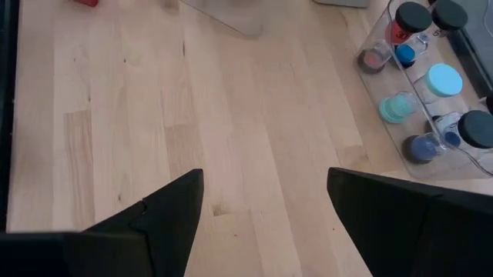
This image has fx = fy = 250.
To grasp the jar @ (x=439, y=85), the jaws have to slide right.
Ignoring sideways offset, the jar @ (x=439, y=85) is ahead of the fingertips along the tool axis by 8 inches.
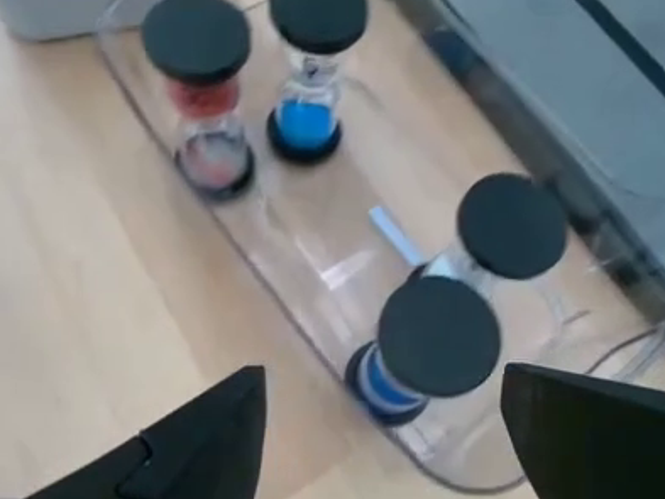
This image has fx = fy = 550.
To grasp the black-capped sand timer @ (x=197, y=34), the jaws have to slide left.
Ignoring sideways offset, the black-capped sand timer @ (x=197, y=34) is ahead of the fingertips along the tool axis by 6 inches.
